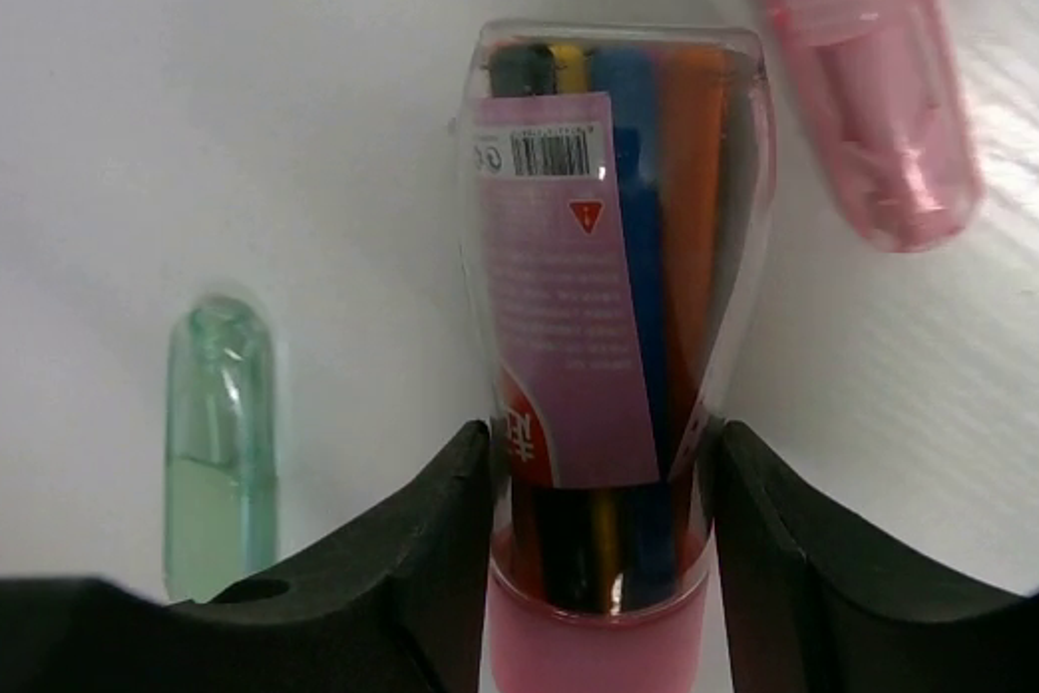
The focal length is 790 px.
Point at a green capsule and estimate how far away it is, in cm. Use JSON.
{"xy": [221, 437], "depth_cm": 17.9}
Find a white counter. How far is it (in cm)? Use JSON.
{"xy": [209, 18], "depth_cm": 15.6}
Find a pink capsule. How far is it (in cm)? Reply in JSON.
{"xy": [846, 38], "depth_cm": 12.2}
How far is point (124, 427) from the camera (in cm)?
19.7
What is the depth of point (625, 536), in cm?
12.8
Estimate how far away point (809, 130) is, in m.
0.135
